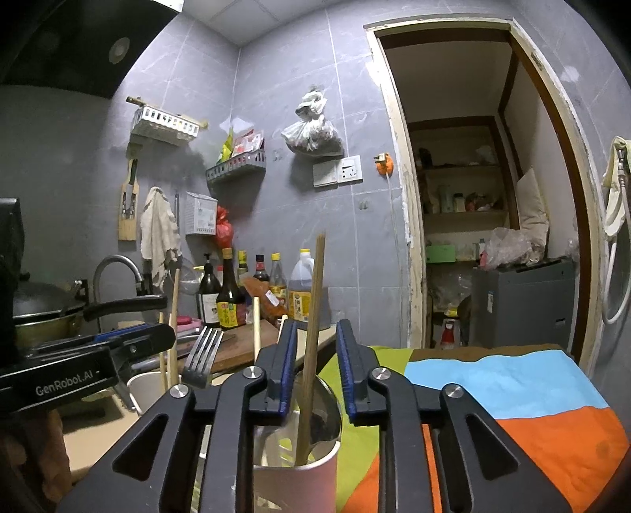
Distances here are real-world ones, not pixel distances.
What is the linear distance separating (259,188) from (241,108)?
0.488 m

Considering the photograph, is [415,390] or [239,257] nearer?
[415,390]

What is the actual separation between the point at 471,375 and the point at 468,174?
1.903 metres

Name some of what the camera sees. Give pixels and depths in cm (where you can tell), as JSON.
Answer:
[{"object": "large metal spoon", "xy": [325, 410], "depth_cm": 10.4}, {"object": "brown chopstick", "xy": [313, 335]}, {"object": "pink cup", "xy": [315, 481]}]

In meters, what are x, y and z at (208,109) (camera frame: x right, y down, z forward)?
(-0.492, -0.722, 0.896)

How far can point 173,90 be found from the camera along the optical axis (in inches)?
27.85

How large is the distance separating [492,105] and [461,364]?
215.5cm

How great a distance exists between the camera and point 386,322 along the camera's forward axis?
28.08 inches

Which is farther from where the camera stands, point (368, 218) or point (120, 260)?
point (368, 218)

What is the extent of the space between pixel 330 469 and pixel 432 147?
222.0 centimetres

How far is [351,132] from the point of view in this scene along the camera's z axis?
0.737 m

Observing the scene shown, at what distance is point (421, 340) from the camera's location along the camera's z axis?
671 millimetres

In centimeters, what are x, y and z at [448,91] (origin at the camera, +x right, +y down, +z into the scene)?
(114.7, -145.3, 142.4)

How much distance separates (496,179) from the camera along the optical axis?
1.468 meters

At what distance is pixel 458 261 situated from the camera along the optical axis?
5.375 feet

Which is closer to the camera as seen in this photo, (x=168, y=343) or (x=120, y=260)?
(x=168, y=343)

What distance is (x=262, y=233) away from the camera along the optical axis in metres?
0.921

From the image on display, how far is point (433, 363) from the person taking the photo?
1.216 feet
